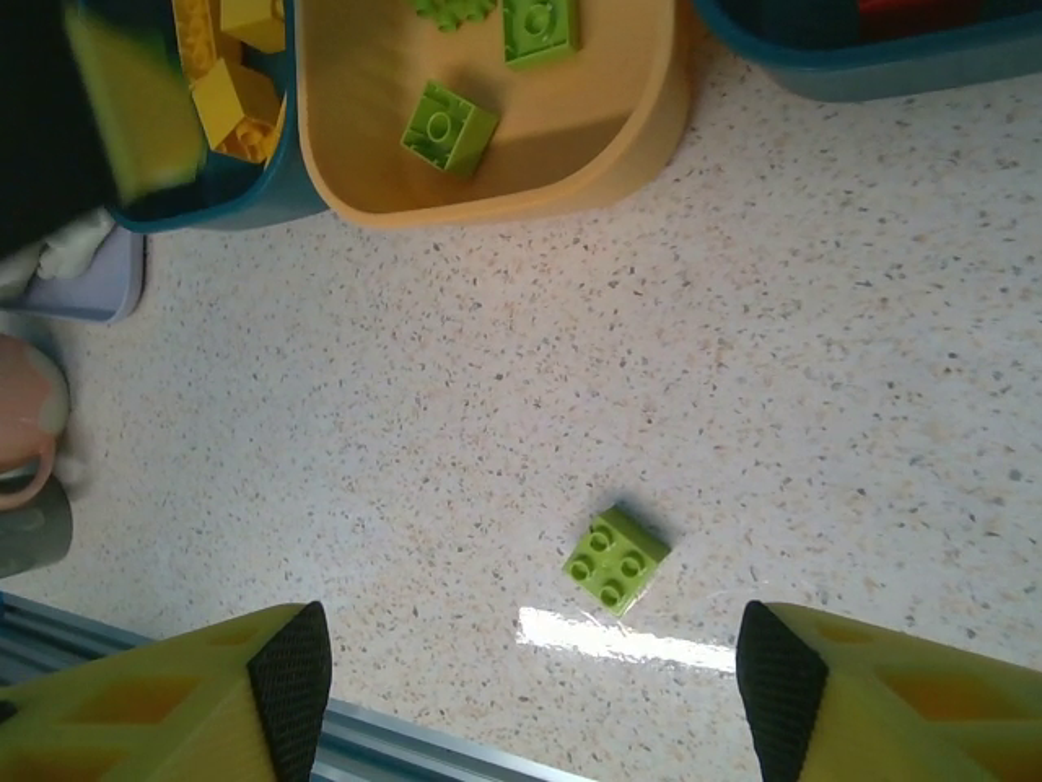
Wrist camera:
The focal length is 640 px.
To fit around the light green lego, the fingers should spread 0.03 metres.
